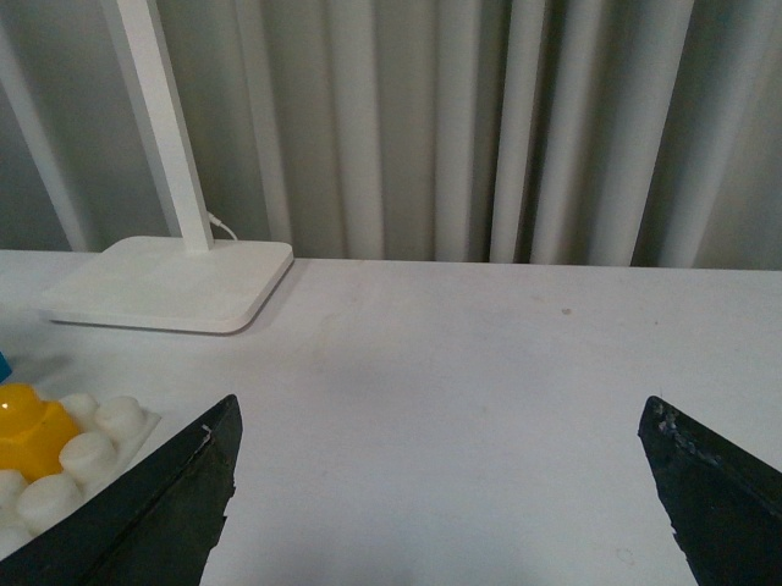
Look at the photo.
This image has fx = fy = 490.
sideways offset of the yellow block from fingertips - 19.9 cm left.
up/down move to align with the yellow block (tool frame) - 12.0 cm down.
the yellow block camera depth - 25.9 cm.
